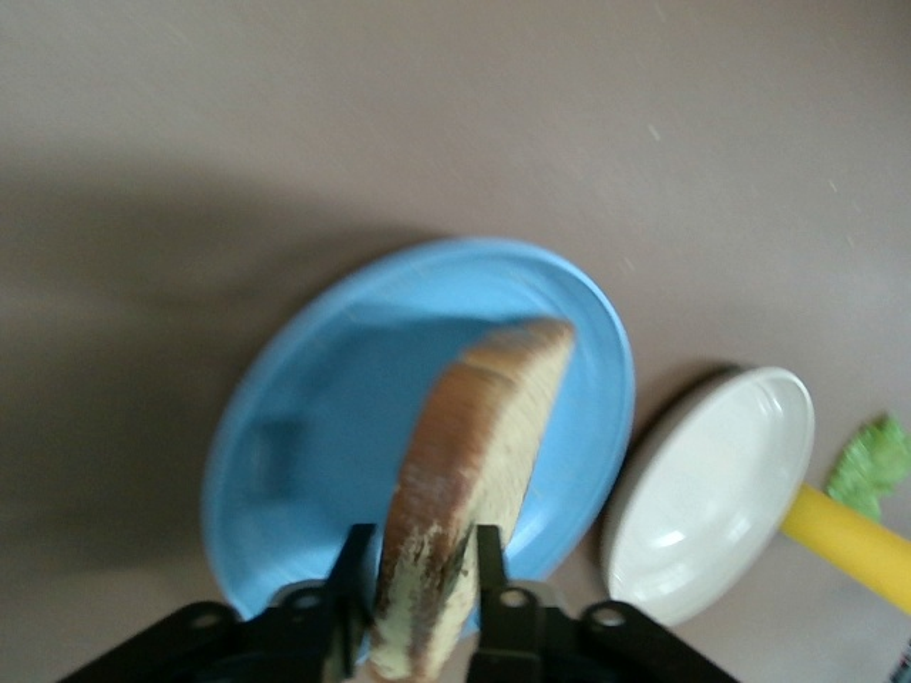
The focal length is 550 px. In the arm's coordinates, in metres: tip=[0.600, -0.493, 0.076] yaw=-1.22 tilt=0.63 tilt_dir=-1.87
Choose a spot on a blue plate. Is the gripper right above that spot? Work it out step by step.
Blue plate: at (320, 416)
Going straight down, the gripper lands at: (425, 556)
Error right in the picture: about -0.007 m
Error up in the picture: about 0.010 m
Picture right, in the arm's axes = (cos(yaw), sin(yaw)) = (cos(-1.22), sin(-1.22)) = (0.344, -0.939)
Picture up, in the arm's axes = (-sin(yaw), cos(yaw)) = (0.939, 0.344)
Move = error right * picture right + error up * picture up = -0.007 * (0.344, -0.939) + 0.010 * (0.939, 0.344) = (0.007, 0.010) m
New position = tip + move = (0.600, -0.493) + (0.007, 0.010) = (0.607, -0.483) m
Distance to move = sqrt(0.007^2 + 0.010^2) = 0.012 m
Lined up (within 0.02 m)? 0.012 < 0.02, so yes
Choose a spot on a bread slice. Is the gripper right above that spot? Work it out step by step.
Bread slice: at (476, 440)
Going straight down, the gripper lands at: (425, 556)
Error right in the picture: about 0.011 m
Error up in the picture: about 0.043 m
Picture right, in the arm's axes = (cos(yaw), sin(yaw)) = (cos(-1.22), sin(-1.22)) = (0.344, -0.939)
Picture up, in the arm's axes = (-sin(yaw), cos(yaw)) = (0.939, 0.344)
Move = error right * picture right + error up * picture up = 0.011 * (0.344, -0.939) + 0.043 * (0.939, 0.344) = (0.044, 0.004) m
New position = tip + move = (0.600, -0.493) + (0.044, 0.004) = (0.644, -0.489) m
Distance to move = sqrt(0.044^2 + 0.004^2) = 0.044 m
Lined up (within 0.02 m)? 0.044 >= 0.02, so no
